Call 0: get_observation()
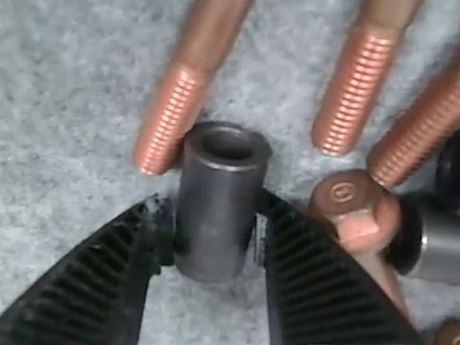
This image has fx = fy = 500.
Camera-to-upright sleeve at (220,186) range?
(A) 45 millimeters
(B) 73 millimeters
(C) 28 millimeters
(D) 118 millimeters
D
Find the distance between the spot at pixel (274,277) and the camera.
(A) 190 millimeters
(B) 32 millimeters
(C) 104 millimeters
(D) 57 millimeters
C
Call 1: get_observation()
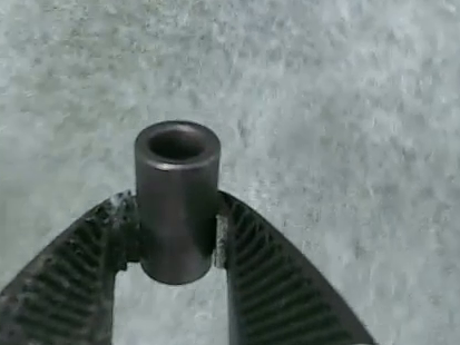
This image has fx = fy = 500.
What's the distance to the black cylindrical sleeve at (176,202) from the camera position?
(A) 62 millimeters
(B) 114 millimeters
B
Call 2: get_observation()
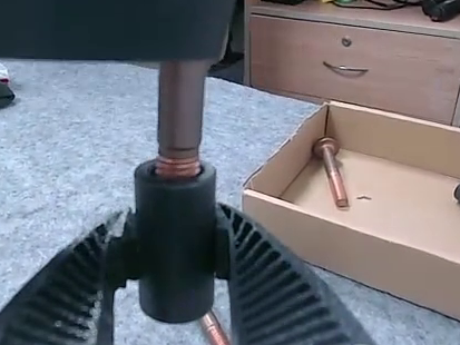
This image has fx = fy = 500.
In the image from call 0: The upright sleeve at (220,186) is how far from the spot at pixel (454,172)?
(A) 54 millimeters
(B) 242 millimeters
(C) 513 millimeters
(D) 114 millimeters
A
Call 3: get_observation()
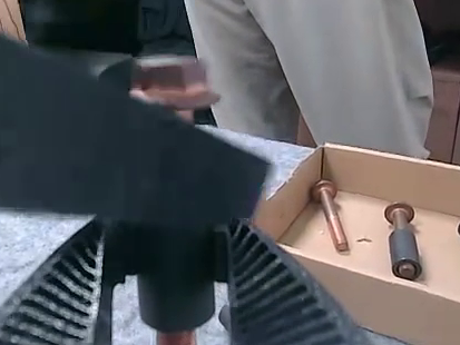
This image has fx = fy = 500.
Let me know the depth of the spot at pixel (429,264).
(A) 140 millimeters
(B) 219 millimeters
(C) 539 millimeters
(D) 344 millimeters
D
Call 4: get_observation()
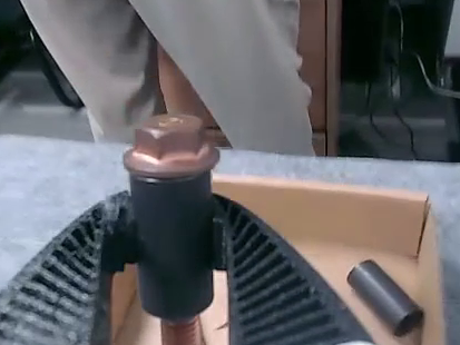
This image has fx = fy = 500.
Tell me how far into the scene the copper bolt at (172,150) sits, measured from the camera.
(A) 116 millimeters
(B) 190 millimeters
A
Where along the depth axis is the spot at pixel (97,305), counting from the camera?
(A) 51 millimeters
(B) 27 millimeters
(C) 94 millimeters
C
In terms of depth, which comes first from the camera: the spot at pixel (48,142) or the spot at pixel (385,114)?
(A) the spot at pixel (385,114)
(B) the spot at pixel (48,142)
B
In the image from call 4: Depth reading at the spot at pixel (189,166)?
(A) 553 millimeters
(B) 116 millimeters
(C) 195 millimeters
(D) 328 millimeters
B
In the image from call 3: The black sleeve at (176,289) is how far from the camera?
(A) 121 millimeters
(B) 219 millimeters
A
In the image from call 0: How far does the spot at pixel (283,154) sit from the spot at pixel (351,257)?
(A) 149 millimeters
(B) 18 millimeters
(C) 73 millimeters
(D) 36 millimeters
D
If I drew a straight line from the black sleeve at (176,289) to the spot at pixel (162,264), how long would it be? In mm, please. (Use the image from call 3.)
7 millimeters
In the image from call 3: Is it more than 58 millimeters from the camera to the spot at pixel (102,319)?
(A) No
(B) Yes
B
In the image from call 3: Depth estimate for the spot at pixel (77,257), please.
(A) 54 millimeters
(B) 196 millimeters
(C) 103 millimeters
C
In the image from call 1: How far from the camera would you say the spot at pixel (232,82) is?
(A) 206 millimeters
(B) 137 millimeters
A
